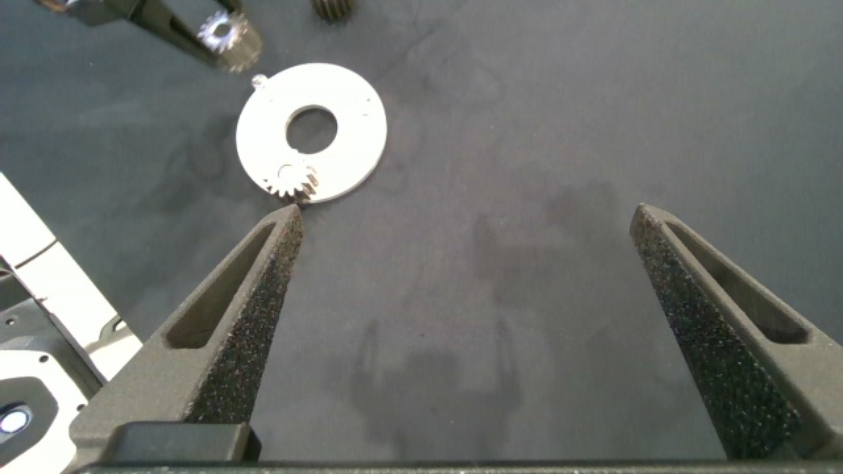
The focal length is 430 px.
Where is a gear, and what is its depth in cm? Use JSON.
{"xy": [294, 183], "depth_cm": 36.8}
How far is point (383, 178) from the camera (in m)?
0.386
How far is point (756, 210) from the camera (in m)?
0.369
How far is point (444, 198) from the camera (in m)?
0.380
